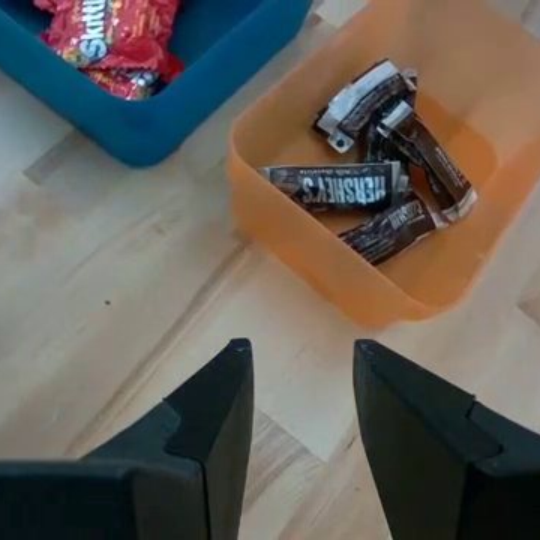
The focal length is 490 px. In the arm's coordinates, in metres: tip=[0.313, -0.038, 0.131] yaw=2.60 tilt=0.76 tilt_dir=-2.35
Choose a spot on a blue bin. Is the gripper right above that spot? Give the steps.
Blue bin: at (231, 32)
Where the gripper would land: (221, 419)
Gap right in the picture ~ -0.009 m (as if seen from straight overhead; perspective puts the point's pixel right of the landing spot)
Gap up in the picture ~ 0.173 m
Picture right, in the arm's axes = (cos(yaw), sin(yaw)) = (cos(2.60), sin(2.60)) = (-0.857, 0.516)
Picture up, in the arm's axes = (-sin(yaw), cos(yaw)) = (-0.516, -0.857)
Move = gap right * picture right + gap up * picture up = -0.009 * (-0.857, 0.516) + 0.173 * (-0.516, -0.857) = (-0.082, -0.153) m
Target = tip + move = (0.313, -0.038) + (-0.082, -0.153) = (0.231, -0.191) m
Distance to move = sqrt((-0.082)**2 + (-0.153)**2) = 0.174 m
Lined up (within 0.02 m)? 0.174 >= 0.02, so no
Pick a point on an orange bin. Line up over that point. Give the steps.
Orange bin: at (504, 96)
Where the gripper would land: (221, 419)
Gap right in the picture ~ 0.169 m
Gap up in the picture ~ 0.194 m
Picture right, in the arm's axes = (cos(yaw), sin(yaw)) = (cos(2.60), sin(2.60)) = (-0.857, 0.516)
Picture up, in the arm's axes = (-sin(yaw), cos(yaw)) = (-0.516, -0.857)
Move = gap right * picture right + gap up * picture up = 0.169 * (-0.857, 0.516) + 0.194 * (-0.516, -0.857) = (-0.245, -0.079) m
Target = tip + move = (0.313, -0.038) + (-0.245, -0.079) = (0.068, -0.117) m
Distance to move = sqrt((-0.245)**2 + (-0.079)**2) = 0.257 m
Lined up before moving (within 0.02 m)? 0.257 >= 0.02, so no
